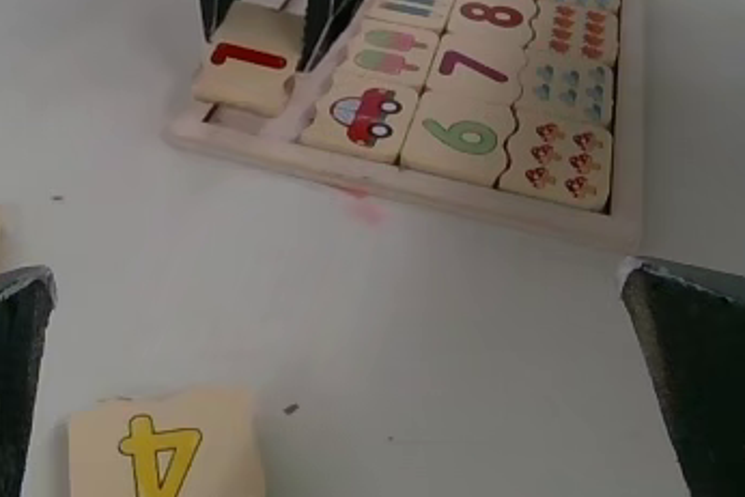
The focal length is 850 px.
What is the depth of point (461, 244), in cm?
21.0
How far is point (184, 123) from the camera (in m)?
0.240
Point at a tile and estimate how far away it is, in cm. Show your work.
Location: (162, 463)
Edge pixels: (69, 476), (256, 448)
Size in the image = √((256 − 69)² + (476 − 448)²) = 189 px
Physical size ≈ 3.5 cm
Depth = focal length × physical size ÷ size in the image = 850 × 3.5 ÷ 189 = 15.7 cm
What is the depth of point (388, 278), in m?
0.200
